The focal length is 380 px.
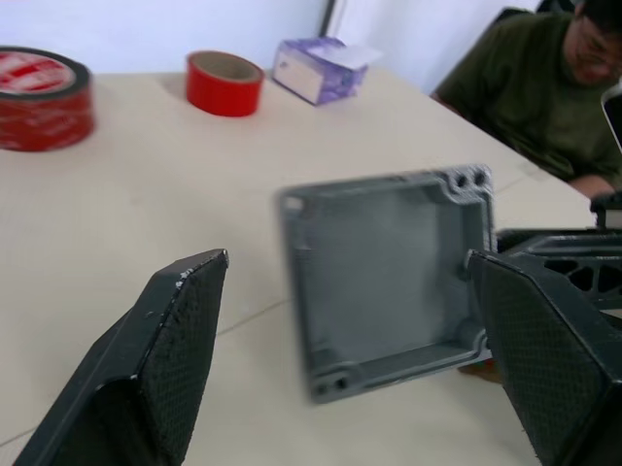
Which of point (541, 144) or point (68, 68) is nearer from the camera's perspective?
point (68, 68)

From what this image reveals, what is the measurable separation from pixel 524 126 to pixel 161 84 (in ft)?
2.720

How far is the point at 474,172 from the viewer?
0.123m

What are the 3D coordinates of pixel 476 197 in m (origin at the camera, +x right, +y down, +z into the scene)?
(0.054, -0.011, 0.124)

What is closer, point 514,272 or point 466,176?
point 514,272

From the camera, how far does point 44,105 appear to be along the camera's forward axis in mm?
324

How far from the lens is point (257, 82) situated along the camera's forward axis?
1.552 feet

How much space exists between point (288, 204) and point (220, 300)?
0.112 ft

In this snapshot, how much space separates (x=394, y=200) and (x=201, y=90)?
408 millimetres

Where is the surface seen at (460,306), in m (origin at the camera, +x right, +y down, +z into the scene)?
(0.051, 0.025, 0.130)

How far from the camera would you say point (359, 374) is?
0.118m

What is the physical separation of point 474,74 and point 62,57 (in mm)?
904

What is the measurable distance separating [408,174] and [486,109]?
38.67 inches

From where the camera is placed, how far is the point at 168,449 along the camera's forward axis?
6.6 centimetres

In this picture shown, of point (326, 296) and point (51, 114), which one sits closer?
point (326, 296)

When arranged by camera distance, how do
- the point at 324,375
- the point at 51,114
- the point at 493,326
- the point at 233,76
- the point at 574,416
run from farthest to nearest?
the point at 233,76
the point at 51,114
the point at 324,375
the point at 493,326
the point at 574,416

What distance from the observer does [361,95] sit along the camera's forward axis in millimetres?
676

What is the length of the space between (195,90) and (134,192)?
0.610 feet

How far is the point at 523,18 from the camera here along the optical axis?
88.8cm

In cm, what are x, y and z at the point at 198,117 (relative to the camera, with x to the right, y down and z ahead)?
(-13.9, -14.2, 47.4)

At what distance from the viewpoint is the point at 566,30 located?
2.767ft

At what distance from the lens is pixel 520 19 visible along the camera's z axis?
0.890 meters

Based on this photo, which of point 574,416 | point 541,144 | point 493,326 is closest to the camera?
point 574,416
